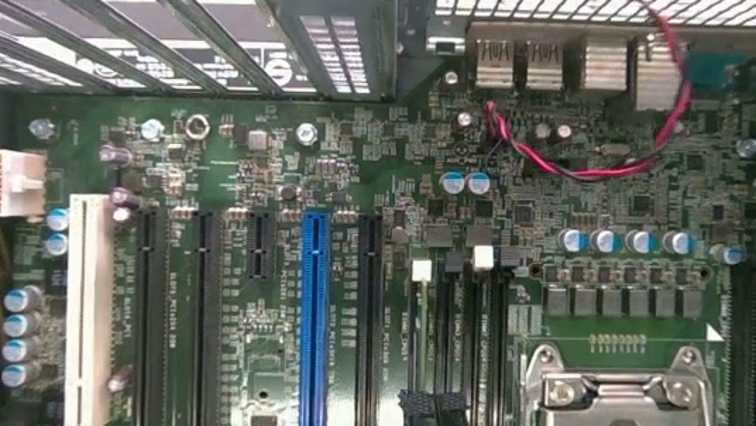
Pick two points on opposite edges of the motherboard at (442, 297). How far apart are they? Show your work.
True size ≈ 27.2 cm
Edges: (24, 316), (734, 285)
Size in pixels = sqrt((734 - 24)^2 + (316 - 285)^2) = 711 px
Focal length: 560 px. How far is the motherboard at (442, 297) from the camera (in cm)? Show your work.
Depth = focal length * true size / size in pixels = 560 * 27.2 / 711 = 21.4 cm
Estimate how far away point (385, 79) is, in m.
0.18
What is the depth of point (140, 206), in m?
0.21
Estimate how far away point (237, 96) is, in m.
0.21
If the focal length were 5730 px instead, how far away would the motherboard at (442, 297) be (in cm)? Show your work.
Depth = focal length * true size / size in pixels = 5730 * 27.2 / 711 = 219.2 cm
